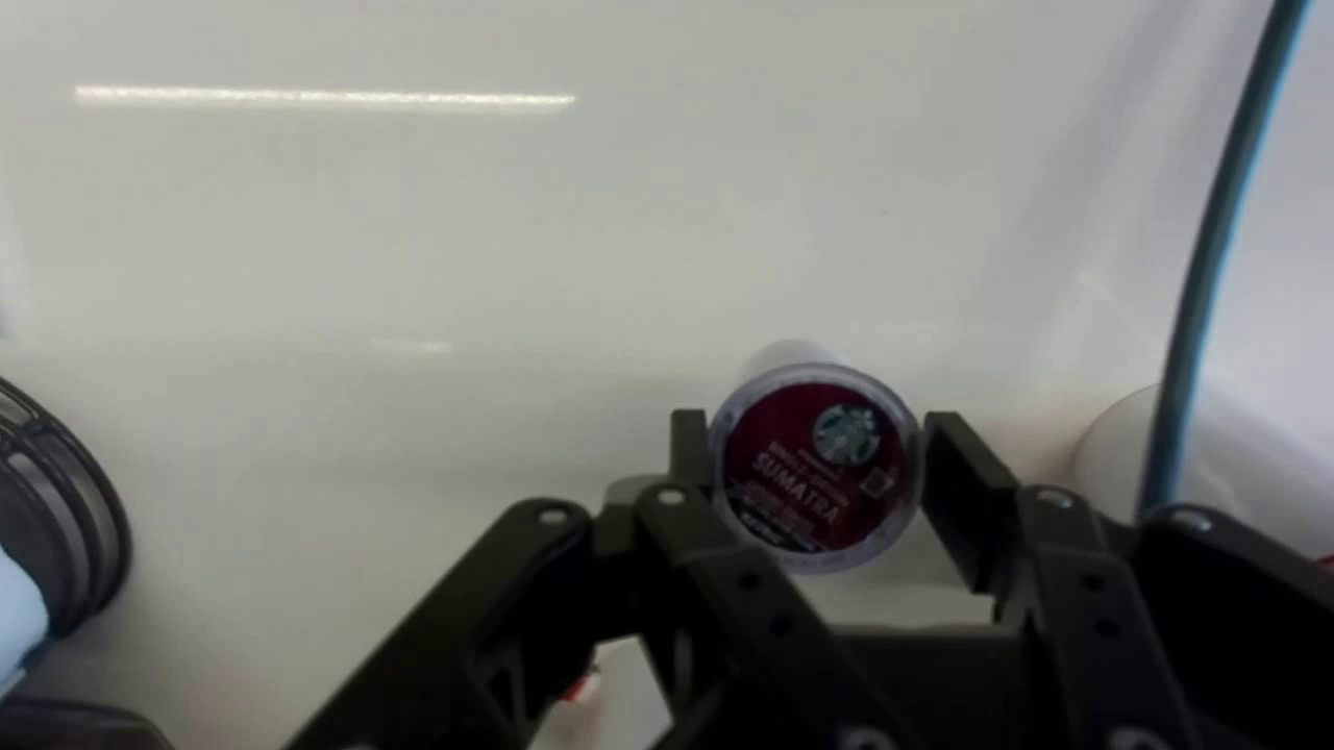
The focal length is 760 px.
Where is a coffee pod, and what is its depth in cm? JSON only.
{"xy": [818, 469], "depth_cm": 16.1}
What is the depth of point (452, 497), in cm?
34.4
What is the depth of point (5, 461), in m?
0.319
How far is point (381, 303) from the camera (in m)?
0.301
